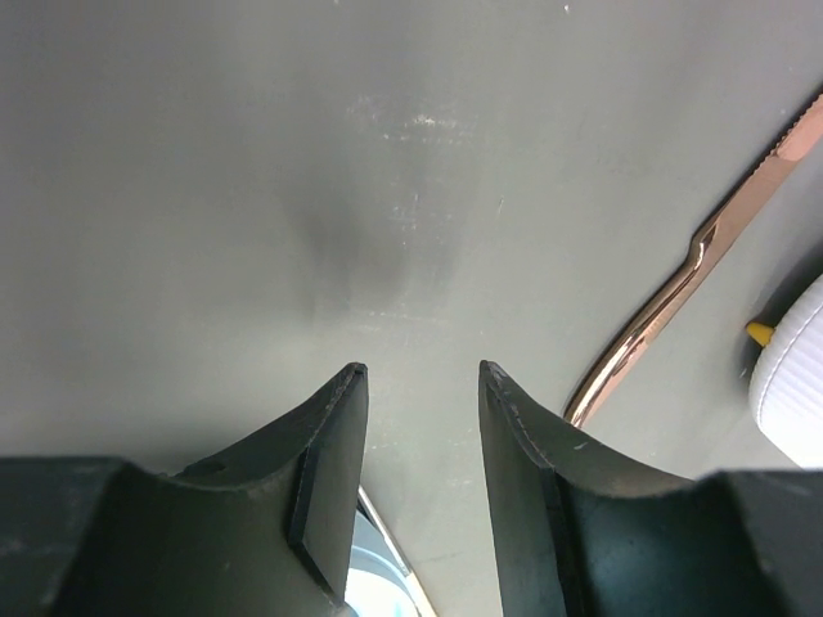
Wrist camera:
Question: Is 0.39 m more than the distance from the fingertips to the white divided holder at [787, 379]? True or false?
Answer: true

